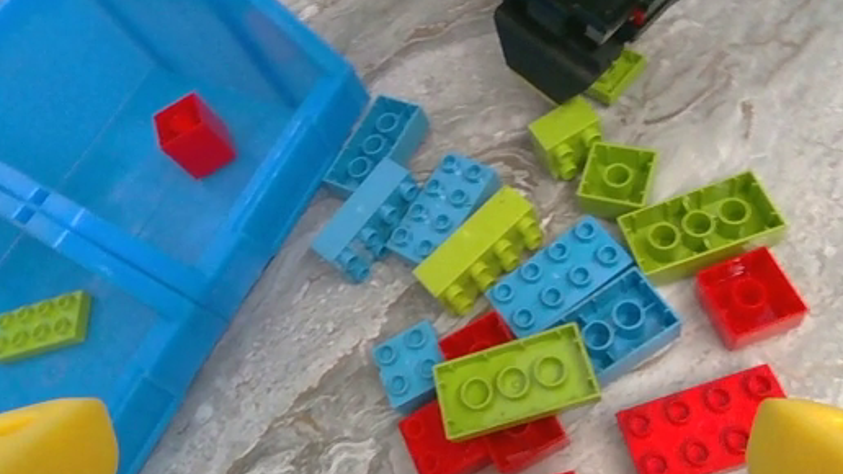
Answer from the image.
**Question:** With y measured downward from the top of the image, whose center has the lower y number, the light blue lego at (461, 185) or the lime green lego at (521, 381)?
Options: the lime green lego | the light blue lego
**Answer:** the light blue lego

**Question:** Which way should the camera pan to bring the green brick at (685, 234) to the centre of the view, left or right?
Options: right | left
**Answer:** right

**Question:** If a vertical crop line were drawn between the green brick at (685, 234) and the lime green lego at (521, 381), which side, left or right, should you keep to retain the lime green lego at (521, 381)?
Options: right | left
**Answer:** left

